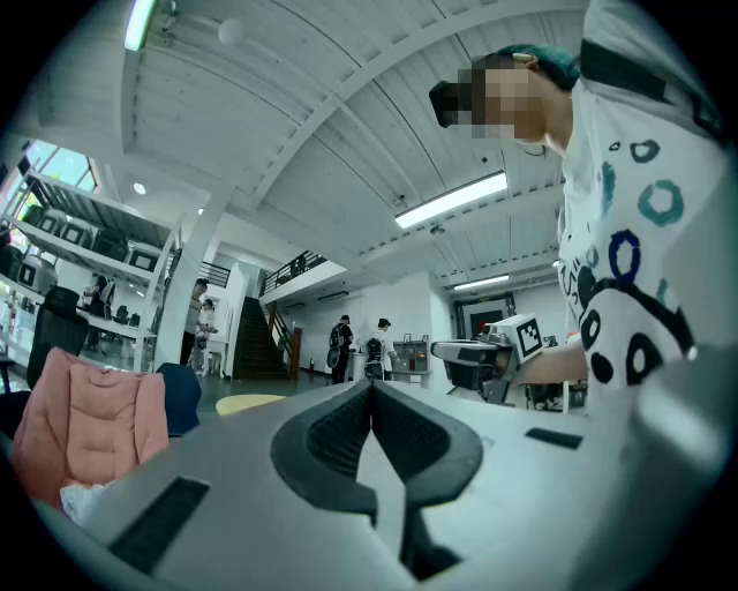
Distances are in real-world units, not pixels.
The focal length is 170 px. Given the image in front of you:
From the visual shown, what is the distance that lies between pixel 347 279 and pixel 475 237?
10.019 ft

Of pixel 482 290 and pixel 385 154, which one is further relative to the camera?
pixel 482 290

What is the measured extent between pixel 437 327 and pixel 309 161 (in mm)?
3664

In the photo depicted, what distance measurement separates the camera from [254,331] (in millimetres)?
4568

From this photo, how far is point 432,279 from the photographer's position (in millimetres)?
3919

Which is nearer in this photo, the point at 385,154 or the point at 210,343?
the point at 385,154

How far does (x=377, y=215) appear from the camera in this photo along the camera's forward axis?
232.4 centimetres

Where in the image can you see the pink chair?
(82, 427)

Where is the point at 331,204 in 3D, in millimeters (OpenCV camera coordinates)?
(-476, -1208, 2143)

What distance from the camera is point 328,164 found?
157.0cm

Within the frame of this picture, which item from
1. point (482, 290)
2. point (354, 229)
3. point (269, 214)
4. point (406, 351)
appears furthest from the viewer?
point (482, 290)

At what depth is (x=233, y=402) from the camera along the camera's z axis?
817mm

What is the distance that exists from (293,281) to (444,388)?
4858 millimetres

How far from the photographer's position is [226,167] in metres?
1.410

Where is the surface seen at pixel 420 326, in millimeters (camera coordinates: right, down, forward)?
(1101, 636, 3507)

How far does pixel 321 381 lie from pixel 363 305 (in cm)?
221.1

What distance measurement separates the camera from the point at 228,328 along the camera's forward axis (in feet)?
10.684

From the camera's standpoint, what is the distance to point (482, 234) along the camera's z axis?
254.9 cm
